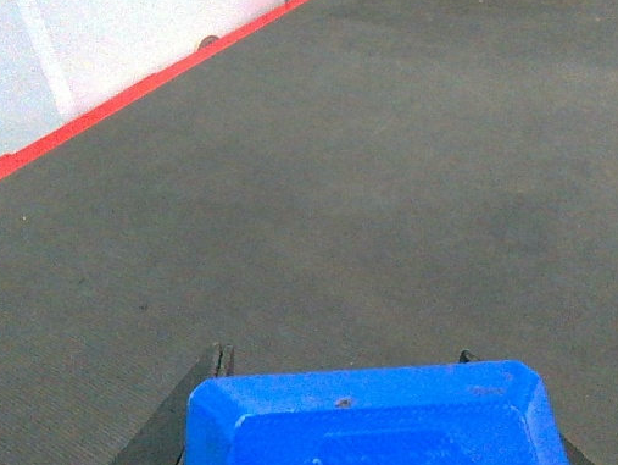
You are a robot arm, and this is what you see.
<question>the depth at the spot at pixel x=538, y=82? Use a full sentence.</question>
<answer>The estimated depth of the spot at pixel x=538, y=82 from the camera is 69.8 cm.</answer>
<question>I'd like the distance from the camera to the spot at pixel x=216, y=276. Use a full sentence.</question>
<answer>The camera sees the spot at pixel x=216, y=276 at a depth of 41.7 cm.</answer>
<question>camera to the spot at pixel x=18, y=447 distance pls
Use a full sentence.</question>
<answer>The spot at pixel x=18, y=447 has a depth from the camera of 30.4 cm.</answer>
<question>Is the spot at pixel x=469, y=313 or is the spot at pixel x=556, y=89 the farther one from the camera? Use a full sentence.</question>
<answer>Depth comparison of the spot at pixel x=469, y=313 and the spot at pixel x=556, y=89: the farther is the spot at pixel x=556, y=89.</answer>
